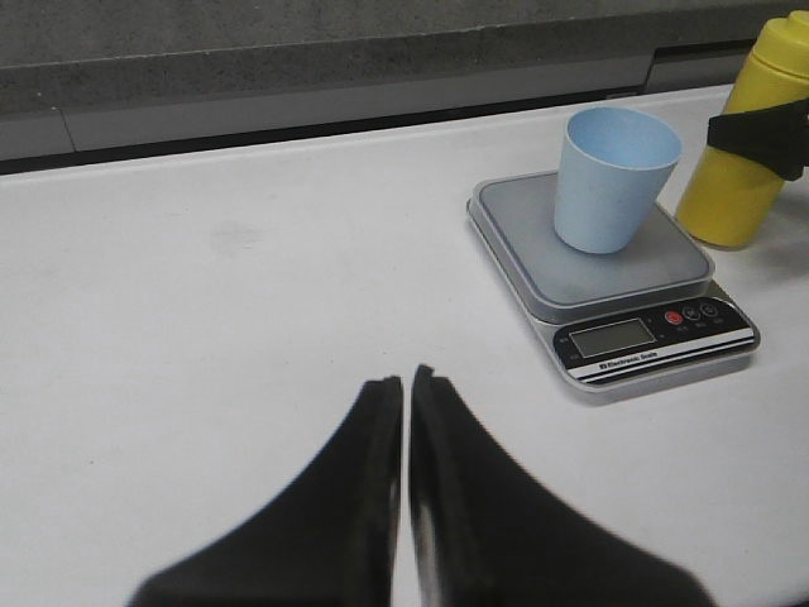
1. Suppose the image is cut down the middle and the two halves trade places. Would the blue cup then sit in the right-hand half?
no
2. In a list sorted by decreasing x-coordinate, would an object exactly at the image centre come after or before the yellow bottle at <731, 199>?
after
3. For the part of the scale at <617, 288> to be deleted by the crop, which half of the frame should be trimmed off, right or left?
right
